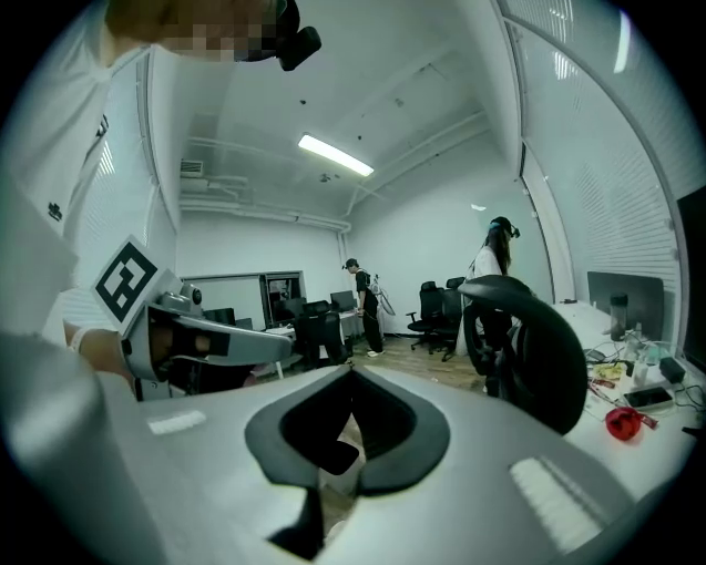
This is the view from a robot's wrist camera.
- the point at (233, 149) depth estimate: 169.7 centimeters
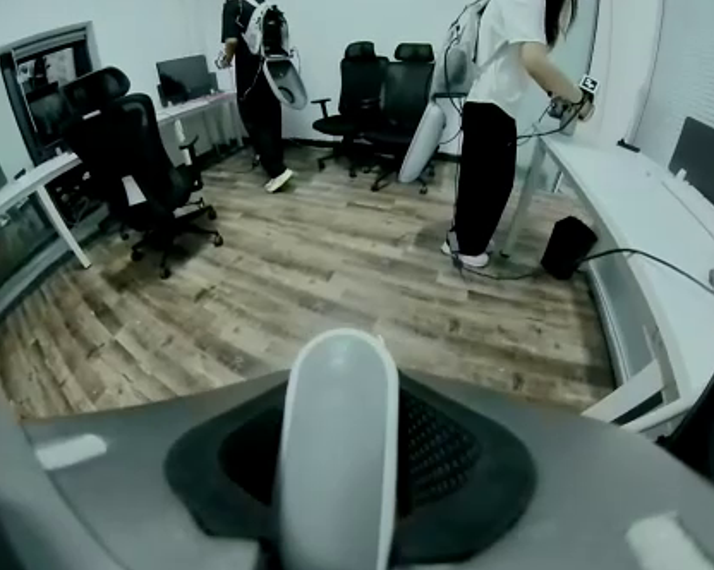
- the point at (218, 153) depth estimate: 282.1 centimeters
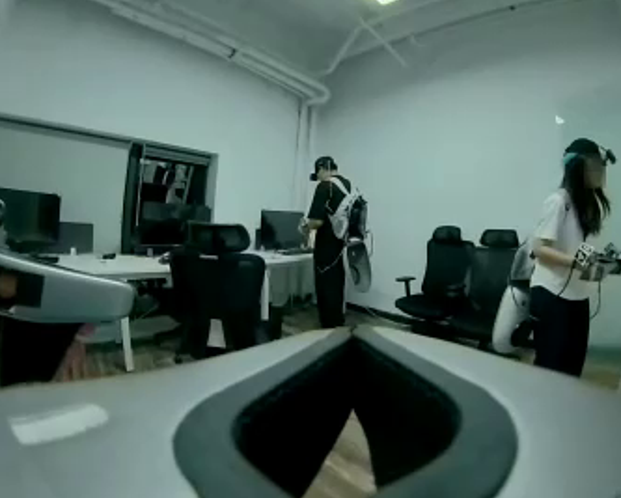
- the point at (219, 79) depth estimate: 275.2 centimeters
